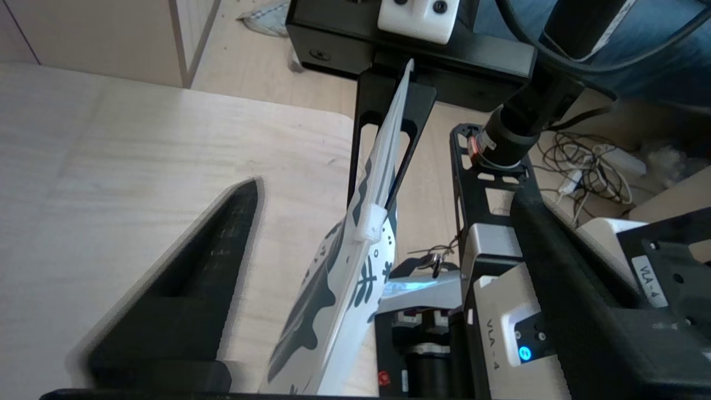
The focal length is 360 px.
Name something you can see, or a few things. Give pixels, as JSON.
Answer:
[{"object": "white slider", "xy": [369, 221]}]

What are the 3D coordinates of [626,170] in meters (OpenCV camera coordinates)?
(1.306, -0.157, 1.722)

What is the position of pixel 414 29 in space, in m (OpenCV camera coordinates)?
(0.029, -0.087, 0.179)

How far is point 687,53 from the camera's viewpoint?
1272mm

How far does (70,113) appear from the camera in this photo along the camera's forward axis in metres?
0.322

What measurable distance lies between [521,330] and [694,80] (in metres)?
1.511

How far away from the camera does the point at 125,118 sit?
0.333 m

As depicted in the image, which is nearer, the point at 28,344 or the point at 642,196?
the point at 28,344

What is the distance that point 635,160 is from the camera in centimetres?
175.3

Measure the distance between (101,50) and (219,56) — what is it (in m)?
1.460

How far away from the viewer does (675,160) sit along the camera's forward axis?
171.4cm

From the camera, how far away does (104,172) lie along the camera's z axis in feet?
0.984

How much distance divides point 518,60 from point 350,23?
0.290 ft

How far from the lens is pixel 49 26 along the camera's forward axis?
12.47 inches

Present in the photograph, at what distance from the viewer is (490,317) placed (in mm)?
469

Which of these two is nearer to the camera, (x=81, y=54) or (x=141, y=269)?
(x=141, y=269)

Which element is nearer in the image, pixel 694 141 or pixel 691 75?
pixel 691 75

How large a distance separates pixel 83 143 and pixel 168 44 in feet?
0.385
